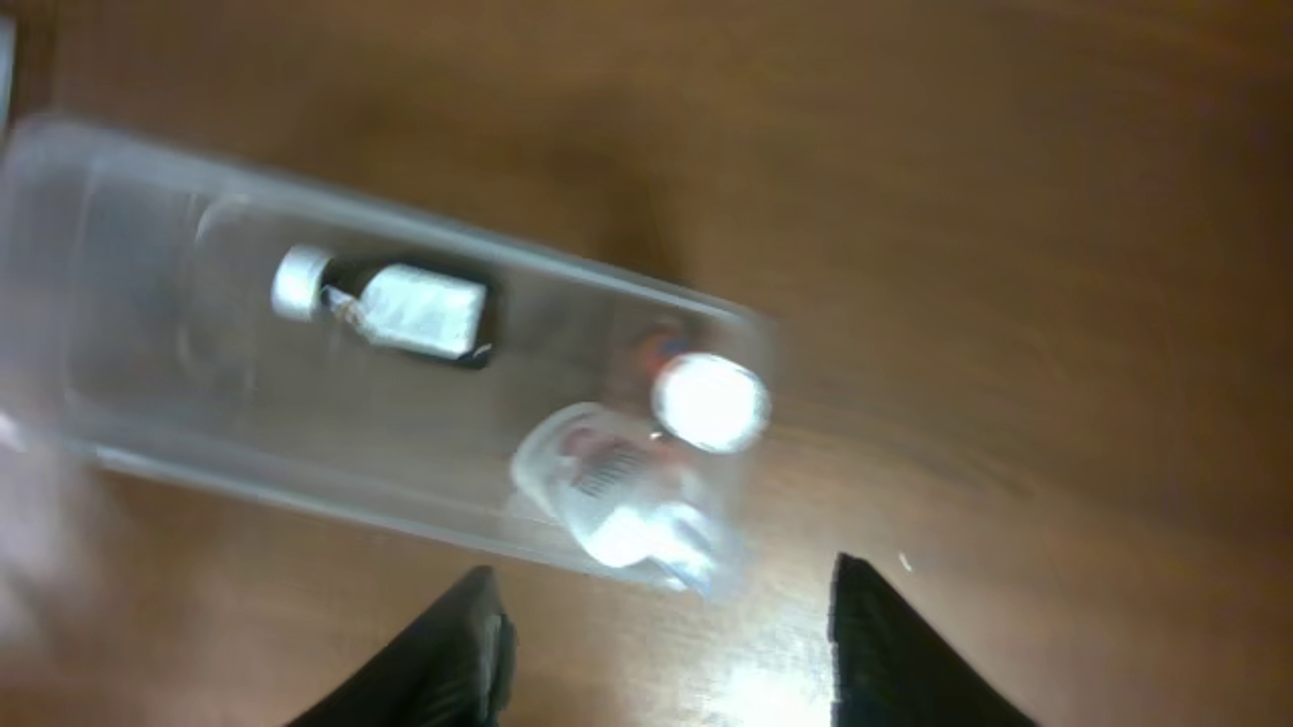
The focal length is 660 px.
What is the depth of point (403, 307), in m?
0.334
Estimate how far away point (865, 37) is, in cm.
36.2
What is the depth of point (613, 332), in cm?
37.7
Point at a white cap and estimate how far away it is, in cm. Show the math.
Pixel: (712, 394)
Edge pixels: (690, 443), (730, 362)
Span in the image = √((730 − 690)² + (443 − 362)²) = 90 px
Actual span ≈ 3.4 cm
Depth = focal length × actual span / span in the image = 660 × 3.4 / 90 = 24.9 cm
